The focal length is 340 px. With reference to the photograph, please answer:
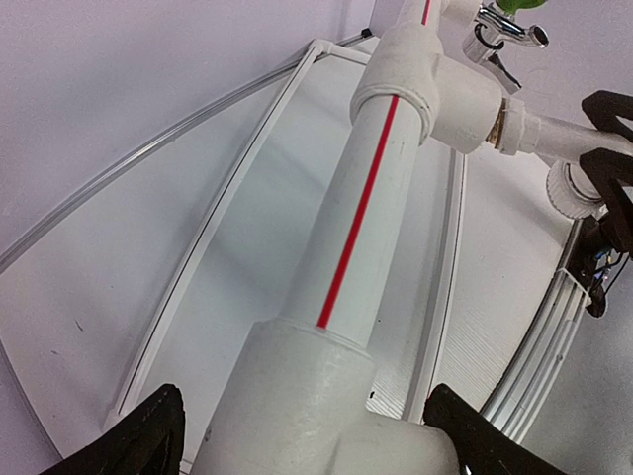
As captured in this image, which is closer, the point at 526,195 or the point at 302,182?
the point at 302,182

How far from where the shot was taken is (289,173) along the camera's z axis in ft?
1.880

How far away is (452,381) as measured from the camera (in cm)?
43.9

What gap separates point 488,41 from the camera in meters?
0.228

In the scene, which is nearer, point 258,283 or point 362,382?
point 362,382

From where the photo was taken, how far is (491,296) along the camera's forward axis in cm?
50.8

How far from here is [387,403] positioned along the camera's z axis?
0.419m

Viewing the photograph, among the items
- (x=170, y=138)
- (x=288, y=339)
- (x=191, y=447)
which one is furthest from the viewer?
(x=170, y=138)

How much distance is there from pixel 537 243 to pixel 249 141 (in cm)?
59.3

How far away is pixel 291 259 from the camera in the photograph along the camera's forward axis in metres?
0.501

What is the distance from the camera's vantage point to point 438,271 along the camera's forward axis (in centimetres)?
51.6

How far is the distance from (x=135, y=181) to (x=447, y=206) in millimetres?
561

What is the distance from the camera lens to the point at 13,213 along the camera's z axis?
0.426 metres

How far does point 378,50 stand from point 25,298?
610 millimetres

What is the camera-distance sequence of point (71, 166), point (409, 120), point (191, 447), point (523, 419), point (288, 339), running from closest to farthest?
point (288, 339)
point (409, 120)
point (191, 447)
point (523, 419)
point (71, 166)

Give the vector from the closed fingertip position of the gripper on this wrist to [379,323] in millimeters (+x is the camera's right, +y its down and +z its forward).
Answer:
(104, 81, 378)

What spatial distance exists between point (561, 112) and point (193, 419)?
3.078 ft

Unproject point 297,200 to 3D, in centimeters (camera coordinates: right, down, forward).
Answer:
(-1.7, -5.1, 55.0)

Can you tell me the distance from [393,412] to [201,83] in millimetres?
654

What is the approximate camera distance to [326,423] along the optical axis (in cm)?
6.1

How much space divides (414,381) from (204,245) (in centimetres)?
36.6

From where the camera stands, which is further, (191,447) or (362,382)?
(191,447)

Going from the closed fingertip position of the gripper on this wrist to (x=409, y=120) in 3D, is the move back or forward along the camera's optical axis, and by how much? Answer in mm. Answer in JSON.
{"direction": "forward", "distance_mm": 20}

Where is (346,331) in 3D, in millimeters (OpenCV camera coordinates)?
(9, 24, 78)

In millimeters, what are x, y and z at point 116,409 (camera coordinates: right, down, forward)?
(-252, 233, 352)

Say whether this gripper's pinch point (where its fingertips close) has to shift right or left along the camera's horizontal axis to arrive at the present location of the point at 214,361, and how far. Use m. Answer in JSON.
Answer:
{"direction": "left", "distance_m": 0.127}

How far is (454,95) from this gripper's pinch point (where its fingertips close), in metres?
0.129
